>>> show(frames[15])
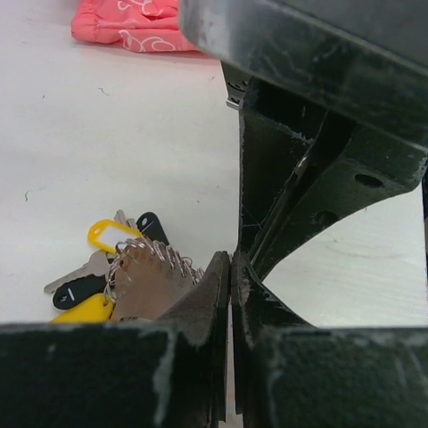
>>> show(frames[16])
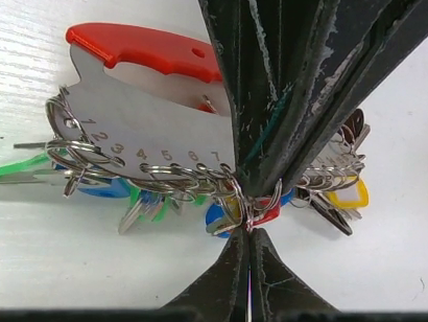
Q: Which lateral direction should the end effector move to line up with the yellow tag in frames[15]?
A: left
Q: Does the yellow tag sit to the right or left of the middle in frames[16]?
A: right
